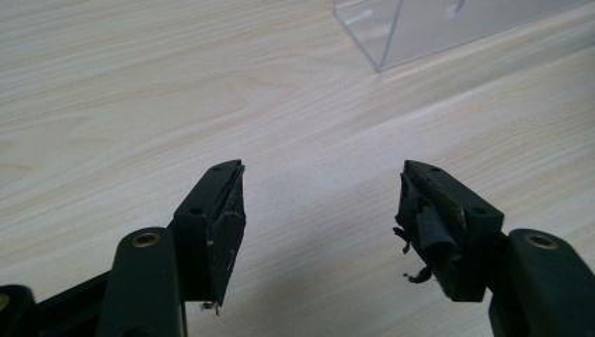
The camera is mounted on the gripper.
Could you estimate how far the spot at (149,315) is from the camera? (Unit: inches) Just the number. 1.9
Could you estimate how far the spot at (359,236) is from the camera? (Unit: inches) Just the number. 5.7
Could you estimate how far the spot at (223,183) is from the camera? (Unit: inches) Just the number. 3.4
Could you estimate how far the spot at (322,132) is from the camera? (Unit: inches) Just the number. 6.8
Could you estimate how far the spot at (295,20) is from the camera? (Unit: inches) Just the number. 8.6
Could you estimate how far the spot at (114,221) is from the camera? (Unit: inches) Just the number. 5.9
